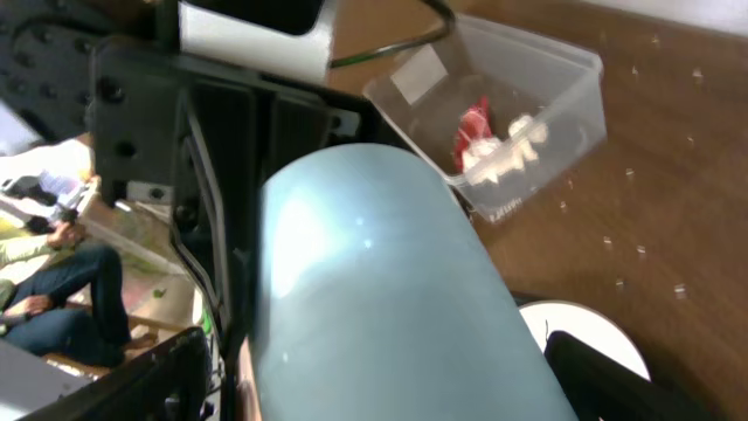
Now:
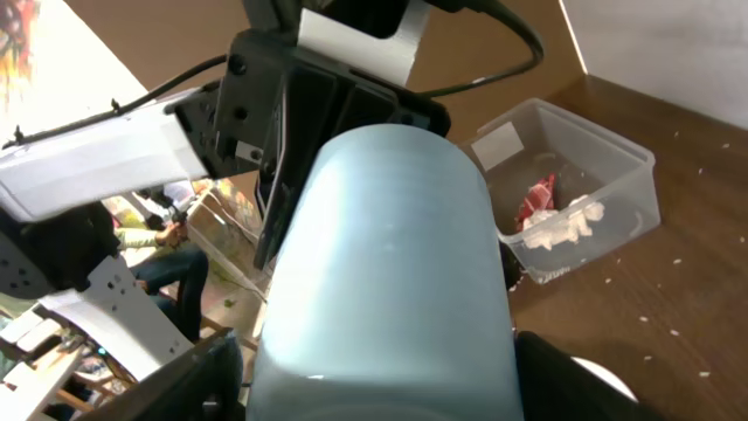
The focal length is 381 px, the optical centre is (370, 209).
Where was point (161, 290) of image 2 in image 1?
[71, 299]
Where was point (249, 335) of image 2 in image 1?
[189, 321]
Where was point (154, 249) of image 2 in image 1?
[48, 256]
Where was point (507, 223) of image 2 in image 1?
[446, 161]
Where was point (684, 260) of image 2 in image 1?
[636, 170]
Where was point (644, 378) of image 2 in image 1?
[620, 305]
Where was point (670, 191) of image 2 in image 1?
[608, 98]
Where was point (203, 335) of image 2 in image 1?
[136, 335]
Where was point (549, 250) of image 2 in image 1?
[496, 183]
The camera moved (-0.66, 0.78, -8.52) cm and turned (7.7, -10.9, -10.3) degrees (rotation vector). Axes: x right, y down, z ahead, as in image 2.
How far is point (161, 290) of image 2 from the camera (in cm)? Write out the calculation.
In image 1: (71, 299)
Lens distortion: small
With the camera's turn undone = (71, 299) rotated by (-7.7, 10.9, 10.3) degrees = (153, 296)
Disparity in x = 153 - 161 = -8 px, too small to triangulate
Depth by eye ≈ 190.5 cm
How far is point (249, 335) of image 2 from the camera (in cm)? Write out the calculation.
In image 1: (189, 321)
Lens distortion: small
With the camera's turn undone = (189, 321) rotated by (-7.7, 10.9, 10.3) degrees = (245, 341)
Disparity in y = 341 - 335 = 6 px, too small to triangulate
Depth by eye ≈ 250.6 cm
